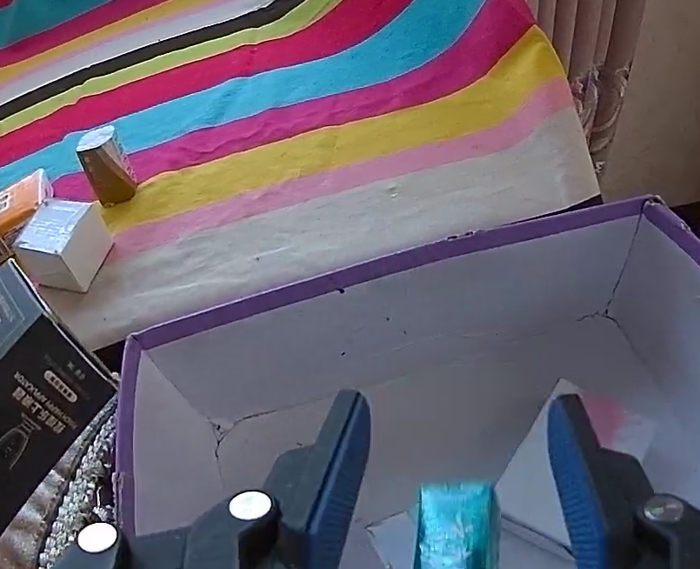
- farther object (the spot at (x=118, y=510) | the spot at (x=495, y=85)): spot at (x=495, y=85)
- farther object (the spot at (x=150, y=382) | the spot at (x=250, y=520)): spot at (x=150, y=382)
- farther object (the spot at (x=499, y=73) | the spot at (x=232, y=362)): spot at (x=499, y=73)
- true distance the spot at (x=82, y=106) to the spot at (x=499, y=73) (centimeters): 37
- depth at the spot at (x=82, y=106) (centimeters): 44
